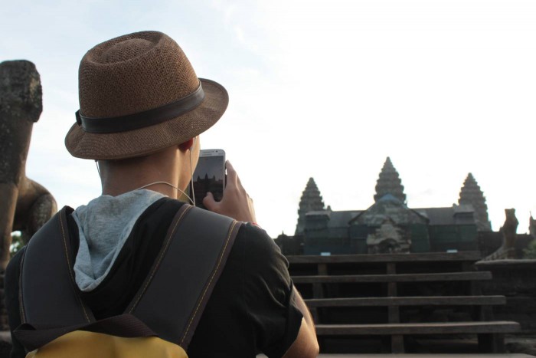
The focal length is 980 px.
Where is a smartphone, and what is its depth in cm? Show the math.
Location: (209, 175)
Edges: (203, 208), (214, 149)
Size in pixels = √((214 - 203)² + (208 - 149)²) = 60 px
Actual size ≈ 11.8 cm
Distance from the camera = focal length · actual size / size in pixels = 980 · 11.8 / 60 = 192.7 cm
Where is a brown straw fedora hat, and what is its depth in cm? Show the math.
Location: (140, 99)
Edges: (67, 134), (215, 82)
Size in pixels = √((215 - 67)² + (134 - 82)²) = 157 px
Actual size ≈ 29.8 cm
Distance from the camera = focal length · actual size / size in pixels = 980 · 29.8 / 157 = 186.0 cm
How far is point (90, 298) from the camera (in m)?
1.811
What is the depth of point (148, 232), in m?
1.821
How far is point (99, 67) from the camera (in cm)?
186.4
